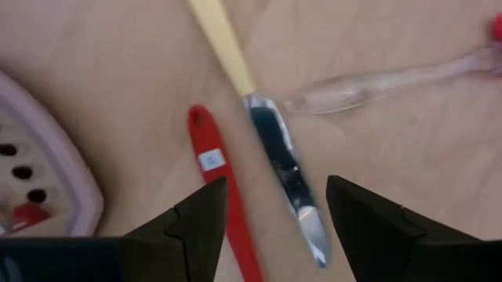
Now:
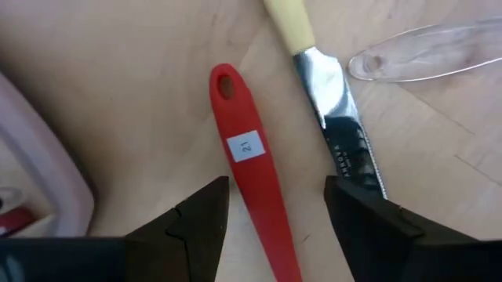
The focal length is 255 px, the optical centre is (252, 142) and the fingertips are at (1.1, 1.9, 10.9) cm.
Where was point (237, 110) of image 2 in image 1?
[205, 135]
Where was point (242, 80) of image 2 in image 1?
[210, 114]
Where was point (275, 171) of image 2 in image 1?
[233, 177]
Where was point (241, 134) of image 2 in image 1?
[209, 151]
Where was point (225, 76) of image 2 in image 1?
[197, 112]
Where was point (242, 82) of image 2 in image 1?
[209, 116]
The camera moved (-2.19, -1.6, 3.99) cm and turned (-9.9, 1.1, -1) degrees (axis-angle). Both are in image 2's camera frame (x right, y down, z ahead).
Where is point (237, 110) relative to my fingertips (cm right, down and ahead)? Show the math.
In image 1: (205, 135)
Lens distortion: small
Corrected for the turn = (205, 135) rotated by (9.9, -1.1, 1) degrees = (199, 89)
Disparity in x = 199 - 237 = -38 px
Pixels from centre = 199 - 252 = -53 px
Depth = (focal length × move right - pixels from centre × move ahead) / disparity = (255 × (-2.19) - (-53) × 3.99) / (-38) = (-558.45 - (-211.47)) / (-38) = -346.98 / (-38) = 9.1 cm
Right of the camera = (x - centre x) × depth / focal length = (237 - 252) × 9.1 / 255 = -0.5 cm
Down from the camera = (y - centre y) × depth / focal length = (110 - 142) × 9.1 / 255 = -1.1 cm
Offset = (right, down, depth) - fingertips = (-0.5, -1.1, 9.1) - (1.1, 1.9, 10.9) = (-1.6, -3.0, -1.8) cm
If I closed now, would that point be between the fingertips? no
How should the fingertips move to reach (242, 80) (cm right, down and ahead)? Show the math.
In image 1: (210, 114)
Lens distortion: small
Corrected for the turn = (210, 114) rotated by (9.9, -1.1, 1) degrees = (204, 67)
Disparity in x = 204 - 242 = -38 px
Pixels from centre = 204 - 252 = -48 px
Depth = (focal length × move right - pixels from centre × move ahead) / disparity = (255 × (-2.19) - (-48) × 3.99) / (-38) = (-558.45 - (-191.52)) / (-38) = -366.93 / (-38) = 9.7 cm
Right of the camera = (x - centre x) × depth / focal length = (242 - 252) × 9.7 / 255 = -0.4 cm
Down from the camera = (y - centre y) × depth / focal length = (80 - 142) × 9.7 / 255 = -2.4 cm
Offset = (right, down, depth) - fingertips = (-0.4, -2.4, 9.7) - (1.1, 1.9, 10.9) = (-1.5, -4.3, -1.2) cm
If I closed now, would that point be between the fingertips? no
